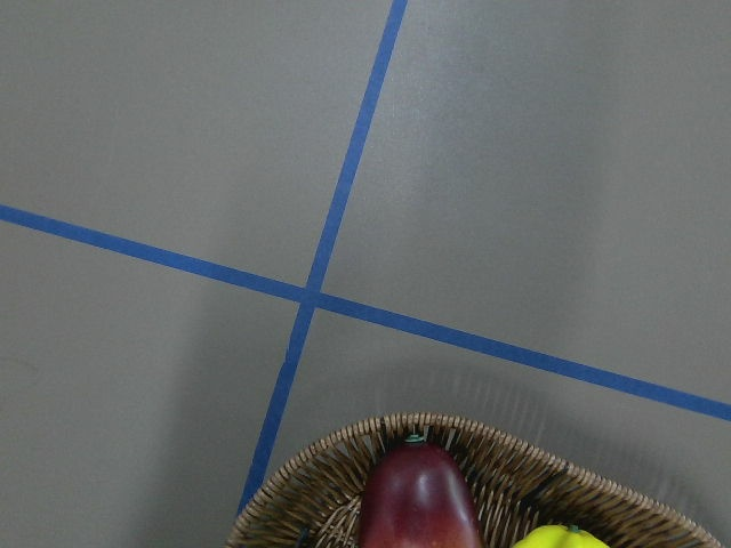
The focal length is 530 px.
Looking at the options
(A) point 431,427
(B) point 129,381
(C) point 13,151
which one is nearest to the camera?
(A) point 431,427

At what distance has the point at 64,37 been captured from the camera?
0.374 m

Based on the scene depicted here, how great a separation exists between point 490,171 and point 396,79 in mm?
92

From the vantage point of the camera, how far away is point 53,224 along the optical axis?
13.91 inches

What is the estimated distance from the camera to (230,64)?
371mm

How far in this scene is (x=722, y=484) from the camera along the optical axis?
32.6 cm

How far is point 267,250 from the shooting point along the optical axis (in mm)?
350

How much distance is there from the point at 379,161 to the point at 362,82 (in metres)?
0.059

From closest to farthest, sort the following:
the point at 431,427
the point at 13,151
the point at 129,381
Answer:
1. the point at 431,427
2. the point at 129,381
3. the point at 13,151

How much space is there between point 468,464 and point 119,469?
0.216 meters

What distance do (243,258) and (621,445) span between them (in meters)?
0.270

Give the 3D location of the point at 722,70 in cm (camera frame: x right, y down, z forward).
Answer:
(25.1, -14.3, 36.9)

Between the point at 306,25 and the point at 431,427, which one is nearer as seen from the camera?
the point at 431,427

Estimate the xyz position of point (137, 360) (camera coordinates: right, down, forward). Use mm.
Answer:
(-147, 57, 339)

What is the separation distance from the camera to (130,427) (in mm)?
333

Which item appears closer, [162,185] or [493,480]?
[493,480]

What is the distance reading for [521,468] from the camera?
29.5 cm

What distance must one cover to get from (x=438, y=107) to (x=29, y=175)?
11.17 inches

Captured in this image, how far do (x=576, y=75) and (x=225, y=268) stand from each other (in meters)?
0.276

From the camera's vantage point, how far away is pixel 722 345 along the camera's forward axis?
34.0 cm

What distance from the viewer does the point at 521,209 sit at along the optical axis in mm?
354

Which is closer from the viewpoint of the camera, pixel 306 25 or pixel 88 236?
pixel 88 236

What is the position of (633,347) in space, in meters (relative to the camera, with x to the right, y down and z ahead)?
(0.173, 0.049, 0.340)
